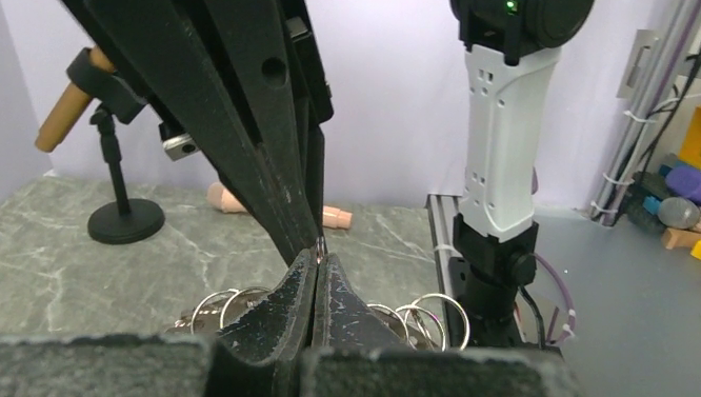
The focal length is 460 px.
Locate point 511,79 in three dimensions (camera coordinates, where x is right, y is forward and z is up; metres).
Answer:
(0.126, 0.362, 0.094)

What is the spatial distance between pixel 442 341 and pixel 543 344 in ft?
0.39

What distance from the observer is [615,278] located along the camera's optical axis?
25.70 inches

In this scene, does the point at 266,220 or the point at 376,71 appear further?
the point at 376,71

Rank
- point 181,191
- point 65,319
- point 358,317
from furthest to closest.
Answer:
point 181,191, point 65,319, point 358,317

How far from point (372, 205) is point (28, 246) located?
1.717 feet

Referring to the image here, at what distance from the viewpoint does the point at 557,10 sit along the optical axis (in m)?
0.32

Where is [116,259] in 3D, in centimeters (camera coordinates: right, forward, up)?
(-32.5, 61.9, -8.5)

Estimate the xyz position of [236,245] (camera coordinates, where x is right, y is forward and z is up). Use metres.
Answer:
(-0.169, 0.665, -0.070)

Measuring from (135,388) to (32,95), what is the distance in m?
0.94

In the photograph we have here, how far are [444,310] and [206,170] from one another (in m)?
0.49

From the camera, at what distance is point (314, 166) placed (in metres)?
0.20

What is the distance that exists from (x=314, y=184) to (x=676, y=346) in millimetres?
566

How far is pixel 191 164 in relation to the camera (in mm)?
821

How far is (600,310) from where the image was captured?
592 millimetres

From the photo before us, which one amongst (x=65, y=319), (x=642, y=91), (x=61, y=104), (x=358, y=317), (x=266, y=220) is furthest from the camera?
(x=642, y=91)

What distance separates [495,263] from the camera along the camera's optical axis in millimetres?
477

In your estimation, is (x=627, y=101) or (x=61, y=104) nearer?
(x=61, y=104)

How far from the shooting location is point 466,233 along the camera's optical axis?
0.50 metres

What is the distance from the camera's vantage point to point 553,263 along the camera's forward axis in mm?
672

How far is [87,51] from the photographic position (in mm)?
564

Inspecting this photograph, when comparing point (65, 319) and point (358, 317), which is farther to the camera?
point (65, 319)

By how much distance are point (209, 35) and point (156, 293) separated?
0.51 m
